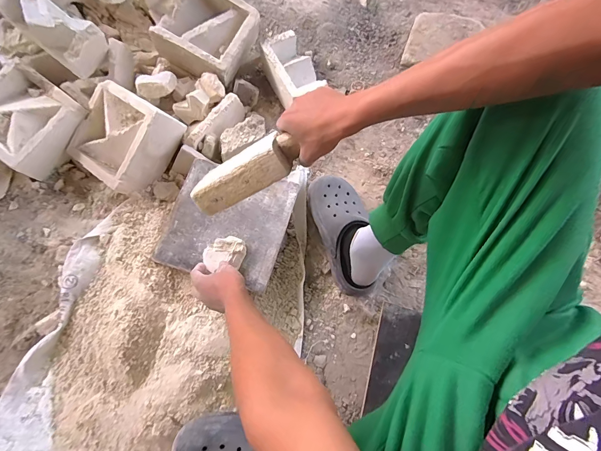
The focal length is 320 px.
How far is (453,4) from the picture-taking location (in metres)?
1.01

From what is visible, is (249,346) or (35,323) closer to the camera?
(249,346)

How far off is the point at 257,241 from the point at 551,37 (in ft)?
1.73

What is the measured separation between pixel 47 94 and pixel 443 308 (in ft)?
3.01

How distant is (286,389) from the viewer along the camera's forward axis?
278 millimetres

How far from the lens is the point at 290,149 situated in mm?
449

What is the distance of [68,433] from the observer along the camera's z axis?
574mm

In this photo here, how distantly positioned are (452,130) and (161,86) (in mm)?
664

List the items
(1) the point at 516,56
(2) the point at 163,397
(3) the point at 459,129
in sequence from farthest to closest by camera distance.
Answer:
(2) the point at 163,397, (3) the point at 459,129, (1) the point at 516,56

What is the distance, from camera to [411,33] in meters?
0.89

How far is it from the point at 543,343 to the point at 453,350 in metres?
0.10

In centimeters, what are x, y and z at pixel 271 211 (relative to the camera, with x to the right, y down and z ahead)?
(-6.1, -2.9, 67.3)

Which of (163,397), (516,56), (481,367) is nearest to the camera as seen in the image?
(516,56)

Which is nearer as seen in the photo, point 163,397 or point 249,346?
point 249,346

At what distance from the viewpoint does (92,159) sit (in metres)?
0.72

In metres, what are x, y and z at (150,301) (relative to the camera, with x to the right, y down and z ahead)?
(-0.288, 0.147, 0.609)

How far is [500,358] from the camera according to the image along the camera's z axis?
1.067 ft

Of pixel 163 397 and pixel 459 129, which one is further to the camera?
pixel 163 397

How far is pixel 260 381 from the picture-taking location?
0.29 metres

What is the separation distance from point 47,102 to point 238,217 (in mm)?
501

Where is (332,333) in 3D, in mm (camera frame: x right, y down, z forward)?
(68, 228, 666)

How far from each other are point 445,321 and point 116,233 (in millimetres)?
659

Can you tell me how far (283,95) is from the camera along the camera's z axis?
0.81 m
